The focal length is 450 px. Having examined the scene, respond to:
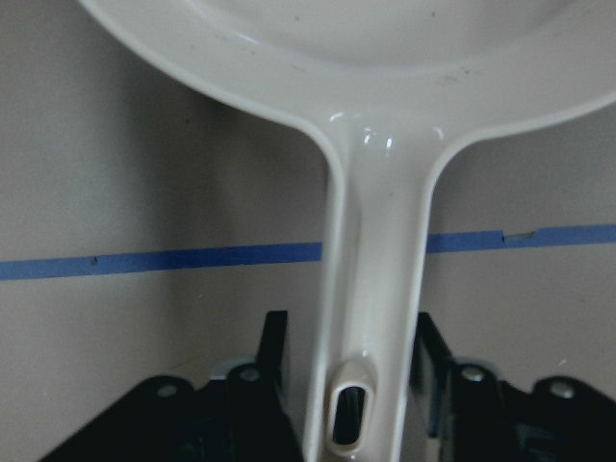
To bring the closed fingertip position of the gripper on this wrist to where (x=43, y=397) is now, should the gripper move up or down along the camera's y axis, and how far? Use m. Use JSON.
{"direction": "down", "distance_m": 0.054}

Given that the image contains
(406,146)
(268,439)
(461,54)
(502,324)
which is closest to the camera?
(268,439)

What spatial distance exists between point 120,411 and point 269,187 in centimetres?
12.2

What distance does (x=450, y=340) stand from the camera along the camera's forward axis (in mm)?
238

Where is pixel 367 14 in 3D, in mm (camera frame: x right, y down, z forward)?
(20, -83, 173)

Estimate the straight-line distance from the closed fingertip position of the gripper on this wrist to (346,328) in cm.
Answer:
0.7

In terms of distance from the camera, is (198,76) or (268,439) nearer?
(268,439)

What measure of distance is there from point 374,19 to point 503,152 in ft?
0.263

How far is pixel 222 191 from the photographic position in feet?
0.662

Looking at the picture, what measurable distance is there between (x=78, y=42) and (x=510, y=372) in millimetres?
262

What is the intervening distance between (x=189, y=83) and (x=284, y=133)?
2.75 inches

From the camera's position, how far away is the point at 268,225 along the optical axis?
0.209 metres

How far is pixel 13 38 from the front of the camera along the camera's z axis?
6.87 inches

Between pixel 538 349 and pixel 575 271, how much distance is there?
48 millimetres

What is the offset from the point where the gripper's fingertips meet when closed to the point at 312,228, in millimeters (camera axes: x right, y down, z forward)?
(-13, -39, 51)

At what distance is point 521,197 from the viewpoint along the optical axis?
207 millimetres

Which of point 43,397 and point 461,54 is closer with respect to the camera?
point 461,54

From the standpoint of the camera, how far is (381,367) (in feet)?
0.496

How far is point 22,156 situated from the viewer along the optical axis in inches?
7.59

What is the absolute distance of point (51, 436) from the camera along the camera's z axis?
257 mm

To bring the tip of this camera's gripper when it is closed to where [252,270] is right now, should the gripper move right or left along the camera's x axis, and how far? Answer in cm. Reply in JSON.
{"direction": "left", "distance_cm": 4.2}

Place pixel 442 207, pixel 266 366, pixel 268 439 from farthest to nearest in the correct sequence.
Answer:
pixel 442 207
pixel 266 366
pixel 268 439

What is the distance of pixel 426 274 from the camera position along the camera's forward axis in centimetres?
22.2

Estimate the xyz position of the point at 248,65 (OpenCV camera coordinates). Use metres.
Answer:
(-0.024, -0.058, 0.159)

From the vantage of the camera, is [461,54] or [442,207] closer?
[461,54]

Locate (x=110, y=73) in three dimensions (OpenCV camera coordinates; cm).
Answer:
(-8.3, -6.3, 18.1)

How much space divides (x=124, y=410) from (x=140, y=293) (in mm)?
132
